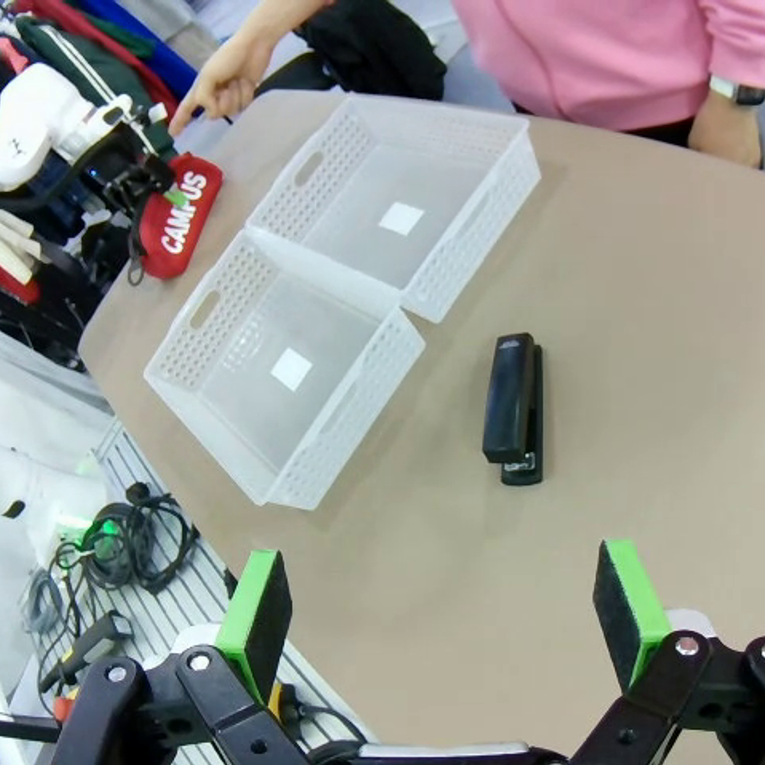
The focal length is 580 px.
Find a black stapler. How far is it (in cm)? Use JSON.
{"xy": [513, 432], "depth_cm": 41.1}
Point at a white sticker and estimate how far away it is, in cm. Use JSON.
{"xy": [293, 366], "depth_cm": 62.0}
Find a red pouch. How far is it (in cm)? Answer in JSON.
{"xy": [171, 227], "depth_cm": 81.0}
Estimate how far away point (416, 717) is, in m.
0.409
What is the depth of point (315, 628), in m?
0.481
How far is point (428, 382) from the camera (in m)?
0.530
